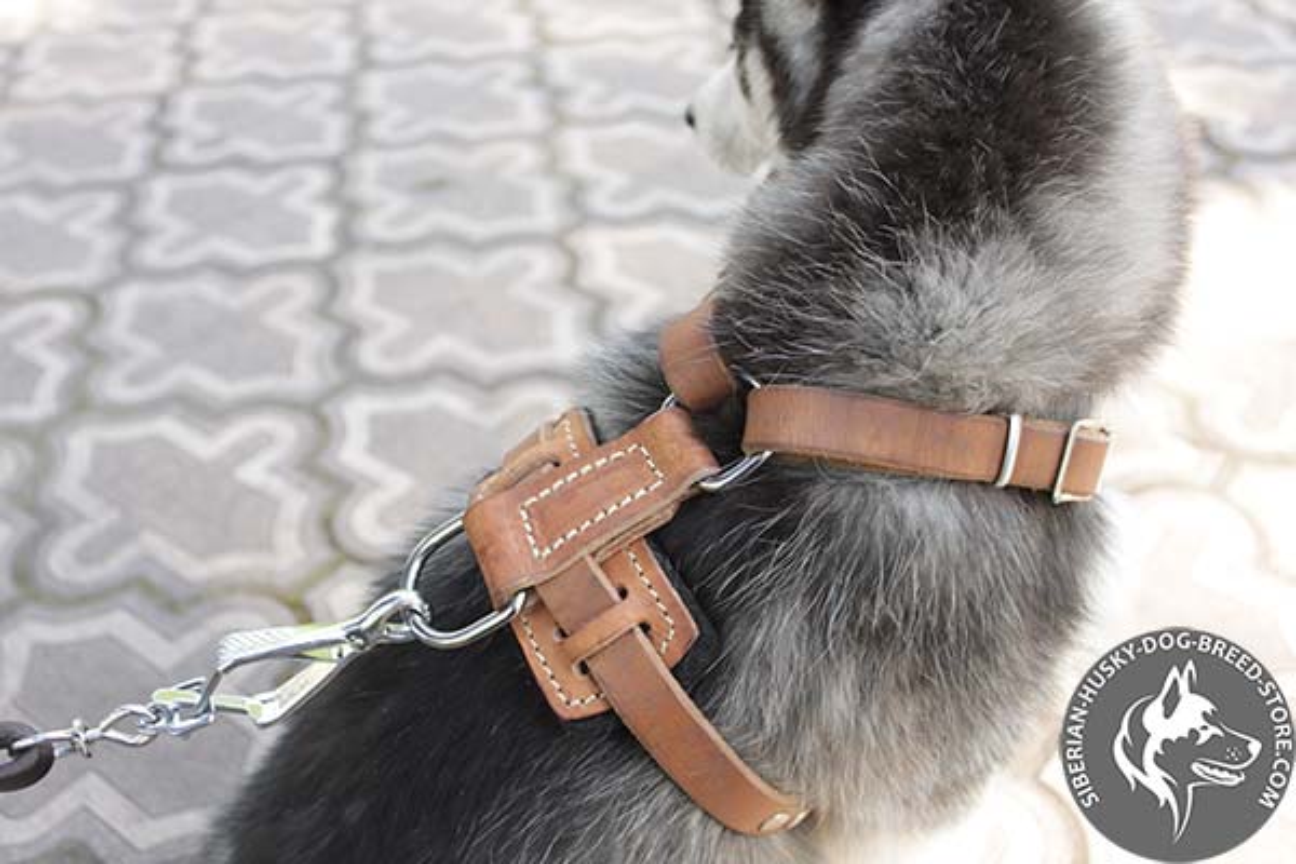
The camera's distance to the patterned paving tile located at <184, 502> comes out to 1.274 metres.
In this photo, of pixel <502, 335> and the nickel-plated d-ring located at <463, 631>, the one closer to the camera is the nickel-plated d-ring located at <463, 631>.
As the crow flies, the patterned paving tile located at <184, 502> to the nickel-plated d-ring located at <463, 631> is 0.610 metres.
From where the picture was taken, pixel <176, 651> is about 1.150 metres away.
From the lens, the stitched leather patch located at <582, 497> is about 0.726 metres away.
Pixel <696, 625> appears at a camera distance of 0.729 metres.
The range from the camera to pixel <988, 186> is 0.733 metres.
